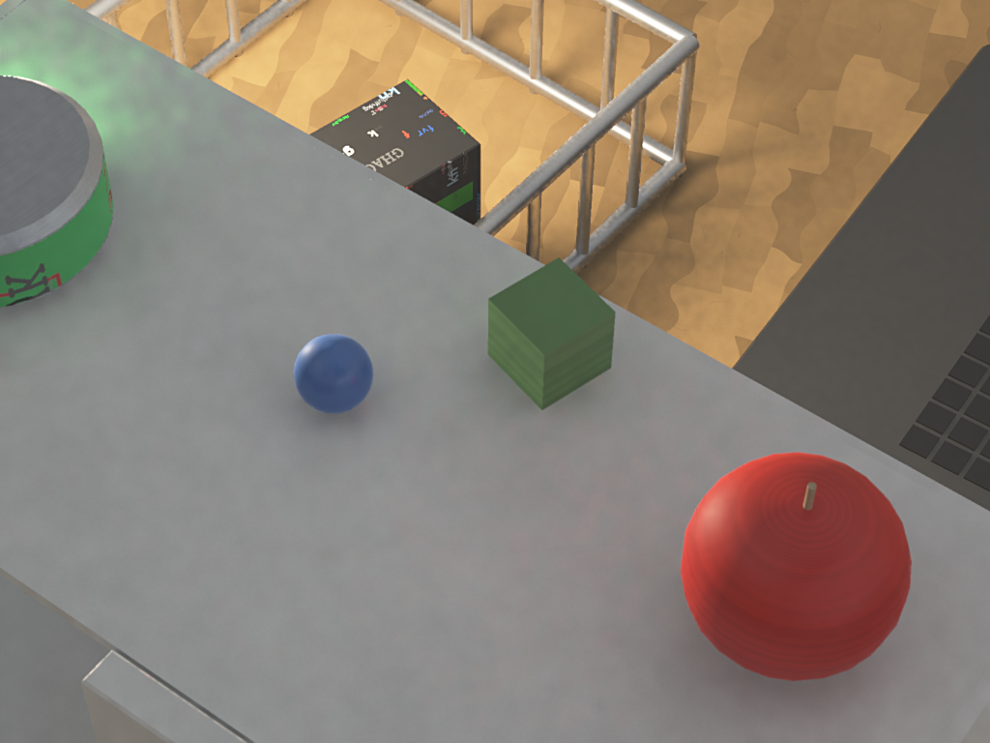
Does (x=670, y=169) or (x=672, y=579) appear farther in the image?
(x=670, y=169)

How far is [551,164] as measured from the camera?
1.17 meters

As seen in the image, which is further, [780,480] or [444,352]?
[444,352]

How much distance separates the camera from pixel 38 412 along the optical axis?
2.384 feet

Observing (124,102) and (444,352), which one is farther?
(124,102)

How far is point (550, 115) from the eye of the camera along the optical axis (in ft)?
4.41

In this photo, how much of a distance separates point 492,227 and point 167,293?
1.324 ft

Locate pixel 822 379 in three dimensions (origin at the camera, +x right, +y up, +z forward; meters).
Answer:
(0.177, -0.004, 1.207)

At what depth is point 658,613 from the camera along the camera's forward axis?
681 millimetres

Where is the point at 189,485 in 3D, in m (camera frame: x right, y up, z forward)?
(-0.098, -0.036, 0.709)

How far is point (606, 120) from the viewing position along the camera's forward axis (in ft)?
3.90

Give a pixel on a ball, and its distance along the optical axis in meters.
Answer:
(334,373), 0.708 meters

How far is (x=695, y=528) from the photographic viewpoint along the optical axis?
0.65 metres

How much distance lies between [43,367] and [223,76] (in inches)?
25.61

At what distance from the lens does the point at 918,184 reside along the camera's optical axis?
129.7cm

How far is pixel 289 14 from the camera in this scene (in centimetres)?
139.5

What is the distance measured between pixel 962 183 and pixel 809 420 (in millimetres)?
608

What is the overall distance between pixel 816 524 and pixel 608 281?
645mm
